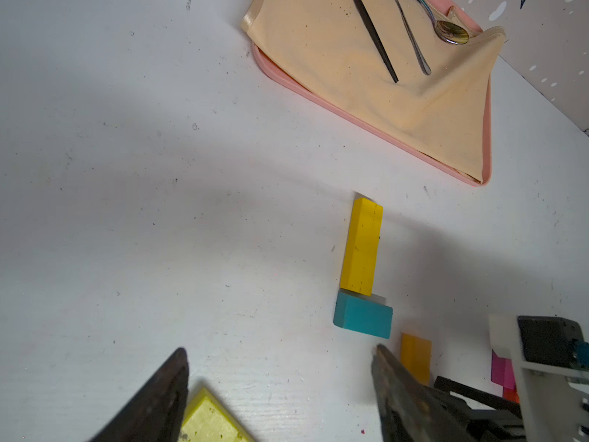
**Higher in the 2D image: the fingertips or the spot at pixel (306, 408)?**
the fingertips

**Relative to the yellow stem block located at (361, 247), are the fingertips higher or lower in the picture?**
lower

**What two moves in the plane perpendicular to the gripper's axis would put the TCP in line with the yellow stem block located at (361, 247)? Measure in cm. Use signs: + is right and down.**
8.4, 5.0

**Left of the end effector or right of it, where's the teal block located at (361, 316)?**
right

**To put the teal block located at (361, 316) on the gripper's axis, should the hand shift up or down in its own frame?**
down

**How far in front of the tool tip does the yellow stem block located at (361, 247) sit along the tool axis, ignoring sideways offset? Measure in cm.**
14.7

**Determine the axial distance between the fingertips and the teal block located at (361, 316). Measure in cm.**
10.8

